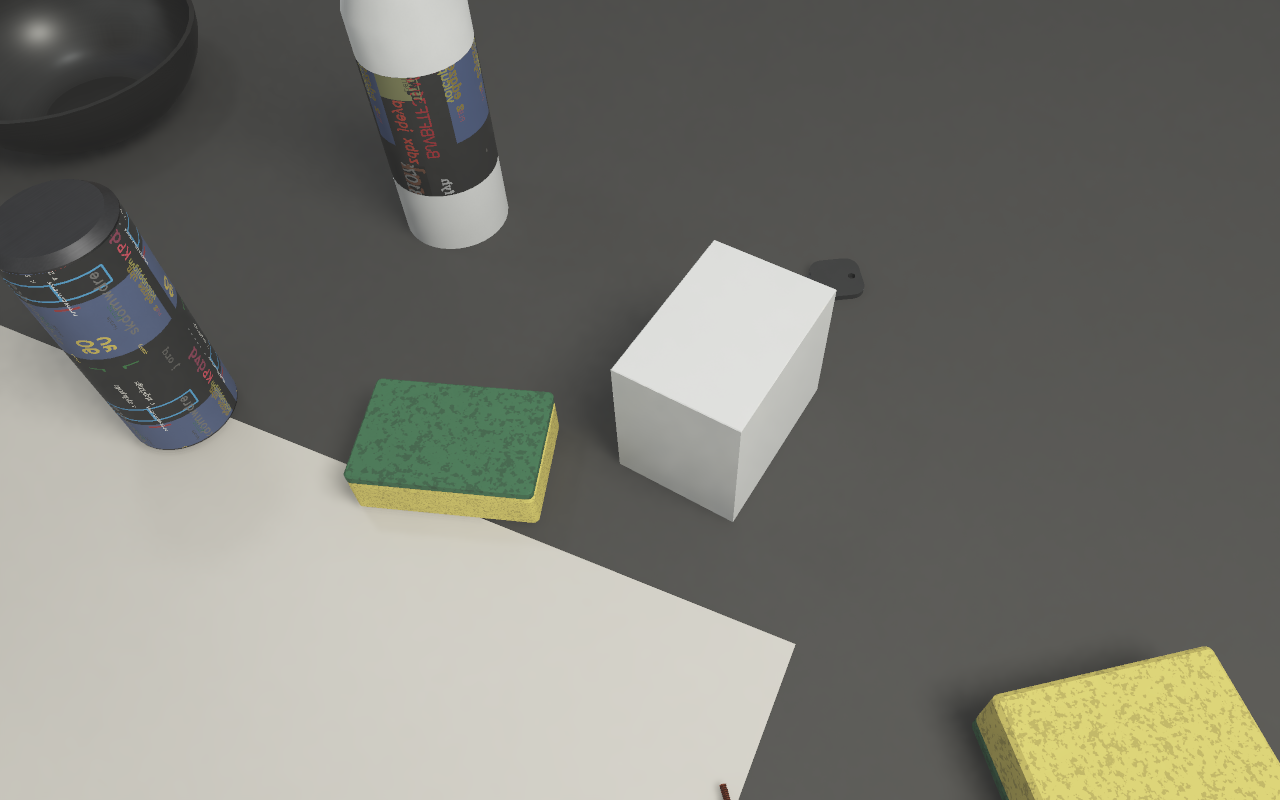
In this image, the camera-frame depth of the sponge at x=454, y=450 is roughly 432 mm.
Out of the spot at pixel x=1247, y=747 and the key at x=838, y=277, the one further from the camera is the key at x=838, y=277.
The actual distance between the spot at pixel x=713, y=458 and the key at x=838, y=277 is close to 167 mm.
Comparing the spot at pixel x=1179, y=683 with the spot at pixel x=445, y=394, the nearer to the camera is the spot at pixel x=1179, y=683.
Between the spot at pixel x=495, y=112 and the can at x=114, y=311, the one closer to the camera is the can at x=114, y=311.
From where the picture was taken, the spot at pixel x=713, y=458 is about 404 mm away.
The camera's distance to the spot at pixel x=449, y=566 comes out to 429 mm.
